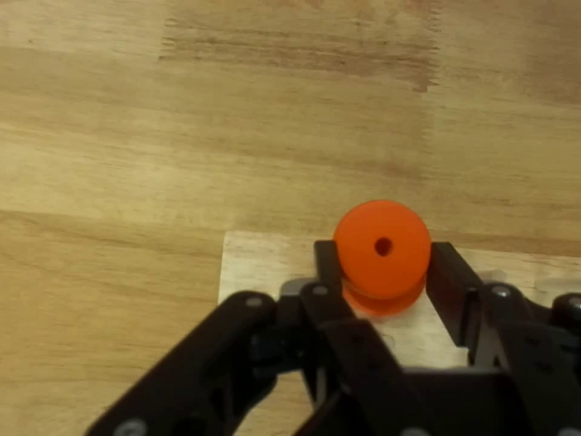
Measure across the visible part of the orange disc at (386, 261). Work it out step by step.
True span ~ 4.4 cm
Edge pixels: (375, 200), (395, 312)
Apparent span = sqrt((395 - 375)**2 + (312 - 200)**2) = 114 px
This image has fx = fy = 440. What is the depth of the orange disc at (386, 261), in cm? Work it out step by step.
Depth = focal length * true span / apparent span = 440 * 4.4 / 114 = 17.0 cm
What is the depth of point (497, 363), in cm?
9.7
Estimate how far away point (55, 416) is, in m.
0.184
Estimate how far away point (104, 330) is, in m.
0.190
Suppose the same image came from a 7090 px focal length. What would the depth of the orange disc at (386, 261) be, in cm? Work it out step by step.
Depth = focal length * true span / apparent span = 7090 * 4.4 / 114 = 273.6 cm
